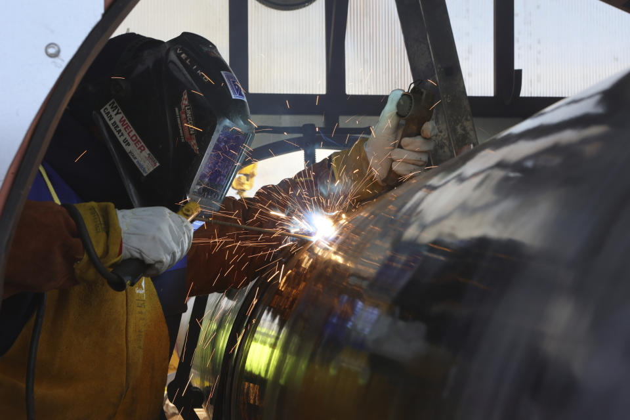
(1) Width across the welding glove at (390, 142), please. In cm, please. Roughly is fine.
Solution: 14 cm.
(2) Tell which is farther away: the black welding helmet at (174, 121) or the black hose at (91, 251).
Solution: The black welding helmet.
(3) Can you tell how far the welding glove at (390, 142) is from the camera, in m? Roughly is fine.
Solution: 1.38 m.
